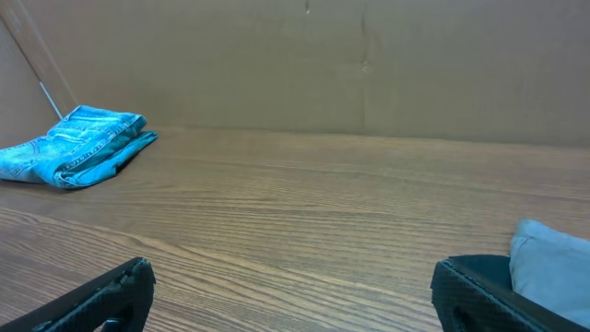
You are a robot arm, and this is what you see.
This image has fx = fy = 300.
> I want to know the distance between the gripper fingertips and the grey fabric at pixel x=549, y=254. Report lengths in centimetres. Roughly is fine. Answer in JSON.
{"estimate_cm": 30}
